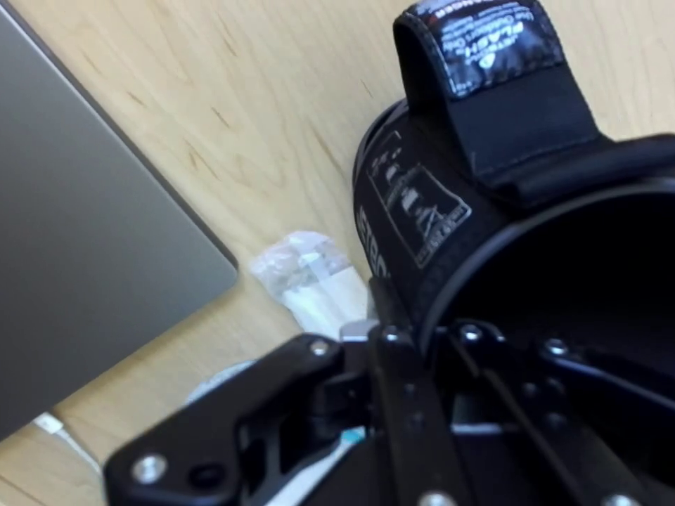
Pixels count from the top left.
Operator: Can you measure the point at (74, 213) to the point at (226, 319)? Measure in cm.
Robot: 11.5 cm
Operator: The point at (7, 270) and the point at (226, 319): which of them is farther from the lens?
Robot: the point at (226, 319)
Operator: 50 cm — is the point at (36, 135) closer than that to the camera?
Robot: yes
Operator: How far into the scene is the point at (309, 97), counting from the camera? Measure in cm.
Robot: 28.3 cm
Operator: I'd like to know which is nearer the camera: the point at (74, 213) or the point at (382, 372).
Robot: the point at (382, 372)
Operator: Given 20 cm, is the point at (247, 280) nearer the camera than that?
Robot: no
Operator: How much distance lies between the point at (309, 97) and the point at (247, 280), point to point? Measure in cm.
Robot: 12.1 cm
